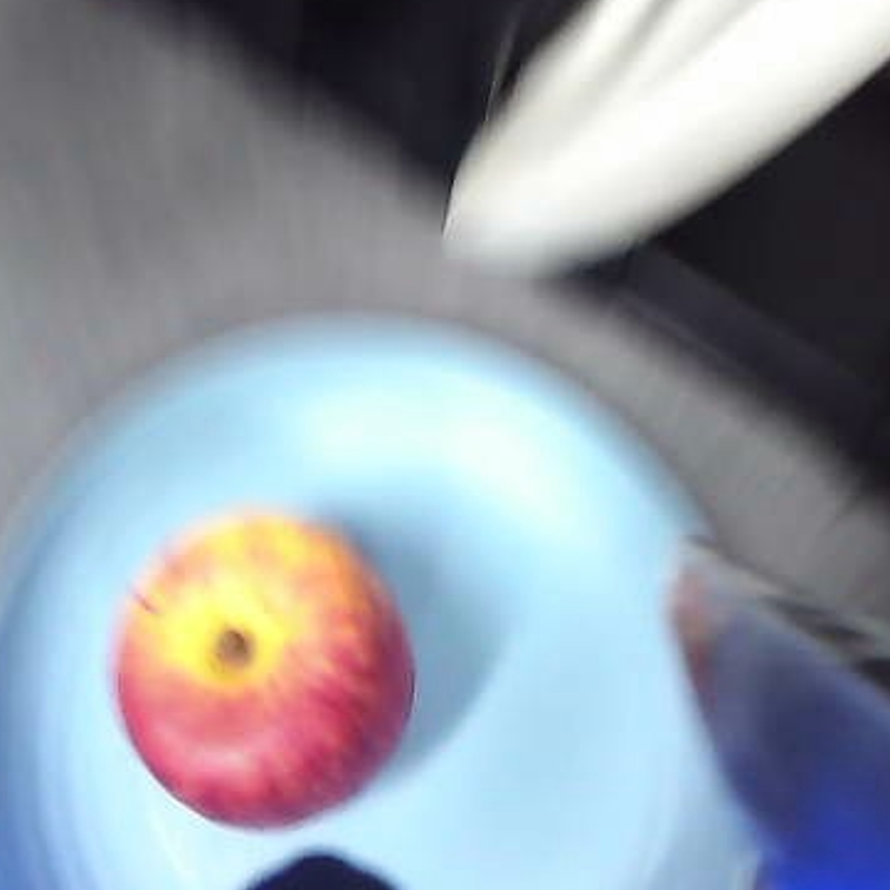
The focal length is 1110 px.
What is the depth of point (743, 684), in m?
0.115
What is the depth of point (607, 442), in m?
0.295
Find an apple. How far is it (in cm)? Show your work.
Pixel: (265, 666)
Edges: (193, 531), (329, 805)
Apparent size = √((329 - 193)² + (805 - 531)²) = 306 px
Physical size ≈ 6.6 cm
Depth = focal length × physical size / apparent size = 1110 × 6.6 / 306 = 23.9 cm
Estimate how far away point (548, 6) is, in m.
0.354
